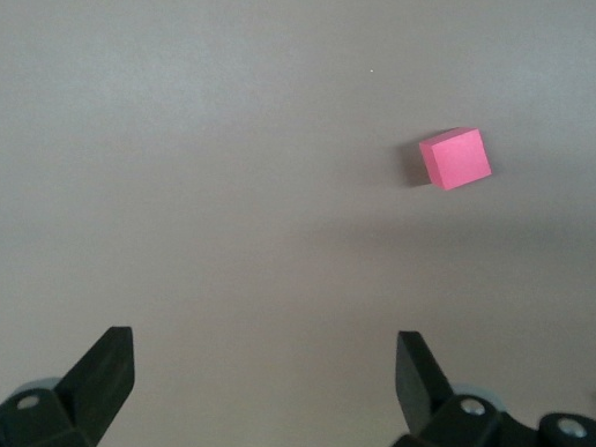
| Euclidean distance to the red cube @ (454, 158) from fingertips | 44.2 cm |
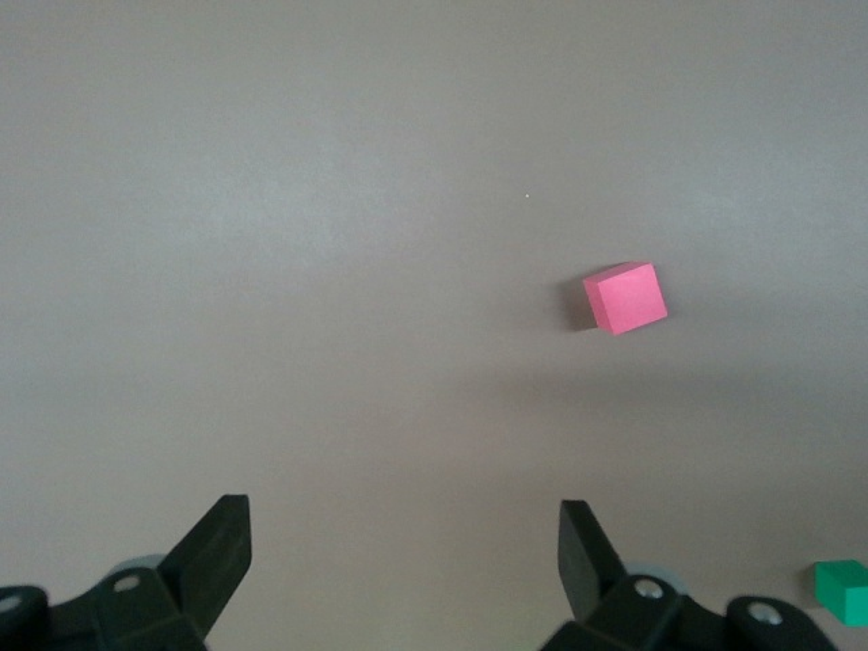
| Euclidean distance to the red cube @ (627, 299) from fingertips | 44.4 cm |
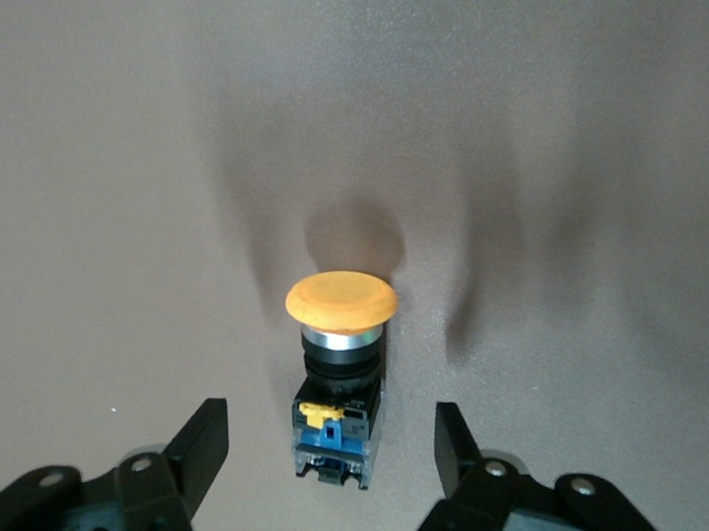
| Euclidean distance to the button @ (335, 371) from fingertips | 3.5 cm |
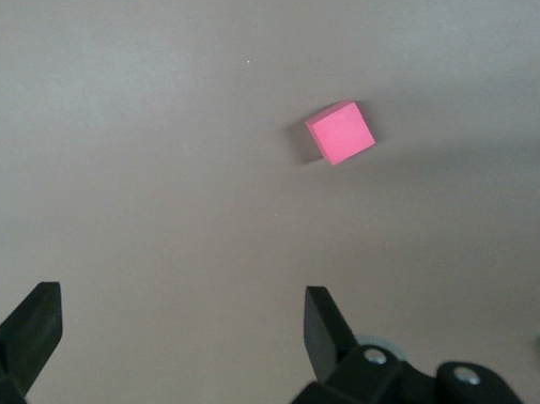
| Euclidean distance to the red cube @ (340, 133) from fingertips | 40.4 cm |
